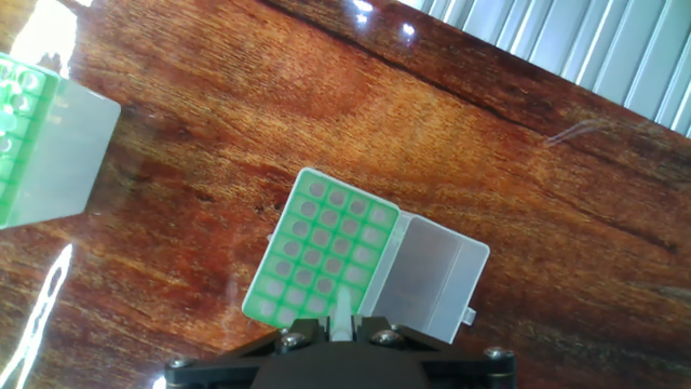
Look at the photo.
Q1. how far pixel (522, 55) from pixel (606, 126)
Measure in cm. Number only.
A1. 12.1

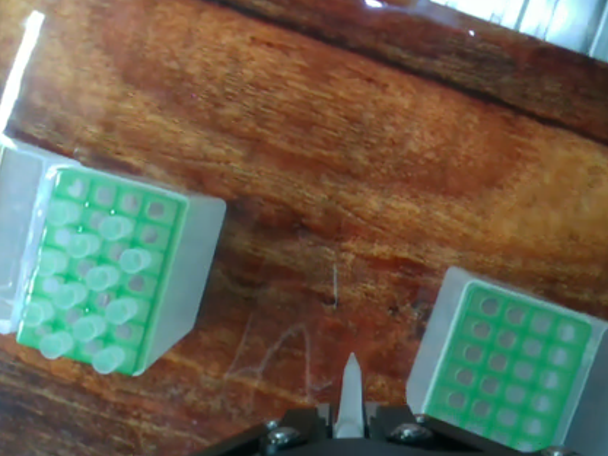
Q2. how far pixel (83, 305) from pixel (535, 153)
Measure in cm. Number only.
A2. 37.1

